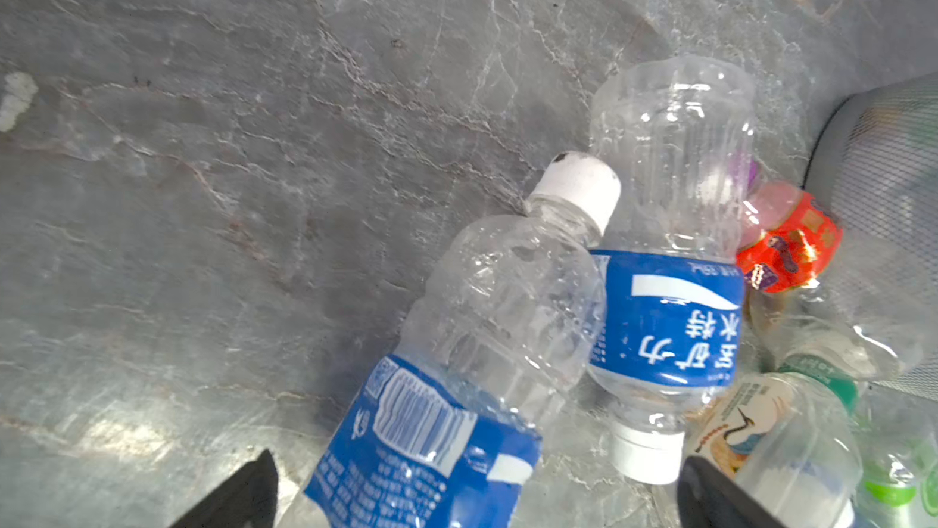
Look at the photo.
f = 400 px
Someone sees this photo directly on a screen. Which half, left or right, should they look at to find the part of the grey bin at (921, 159)?
[1] left [2] right
Answer: 2
Suppose the planner mirrors the frame horizontally. Which side, left or right, holds the blue-labelled bottle at (670, 111)?
[1] right [2] left
Answer: 2
If an object at the centre and the grey bin at (921, 159) were listed from right to left, would the grey bin at (921, 159) be listed after or before the centre object?
[1] before [2] after
Answer: 1
